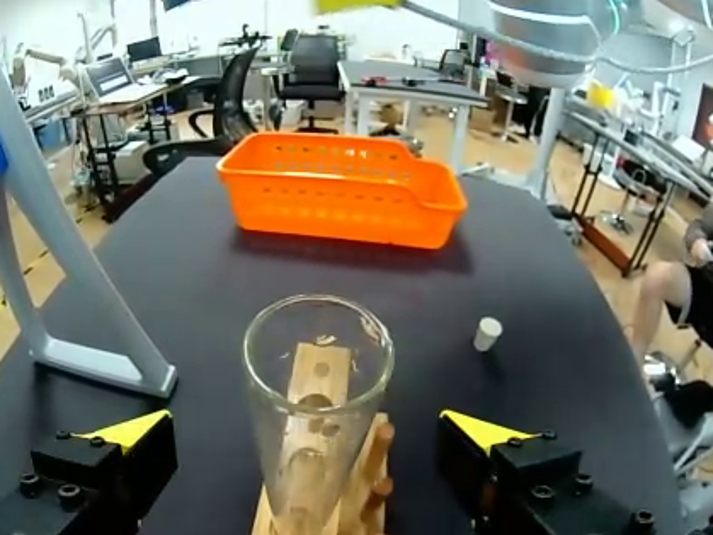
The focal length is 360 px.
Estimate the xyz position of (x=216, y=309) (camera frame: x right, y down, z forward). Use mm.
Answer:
(-134, 40, 329)

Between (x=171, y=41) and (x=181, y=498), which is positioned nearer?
(x=181, y=498)

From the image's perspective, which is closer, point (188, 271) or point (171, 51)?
point (188, 271)

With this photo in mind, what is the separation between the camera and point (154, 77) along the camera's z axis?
176.6cm

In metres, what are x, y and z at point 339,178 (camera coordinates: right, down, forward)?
(-0.017, -0.095, 0.378)

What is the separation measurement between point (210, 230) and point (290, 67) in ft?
6.769

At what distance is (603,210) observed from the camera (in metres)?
2.730

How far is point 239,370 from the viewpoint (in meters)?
0.277

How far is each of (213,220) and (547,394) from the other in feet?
1.455

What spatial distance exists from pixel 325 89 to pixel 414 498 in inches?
119.73

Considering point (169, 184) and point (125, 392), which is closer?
point (125, 392)

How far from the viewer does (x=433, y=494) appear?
8.27 inches

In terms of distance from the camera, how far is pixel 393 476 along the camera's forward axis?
0.221 metres

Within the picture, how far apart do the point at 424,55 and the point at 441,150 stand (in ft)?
7.271

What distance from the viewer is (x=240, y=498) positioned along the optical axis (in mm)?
194

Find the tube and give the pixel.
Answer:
(317, 402)

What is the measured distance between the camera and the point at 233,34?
4.173 meters

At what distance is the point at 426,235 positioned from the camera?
0.427 m
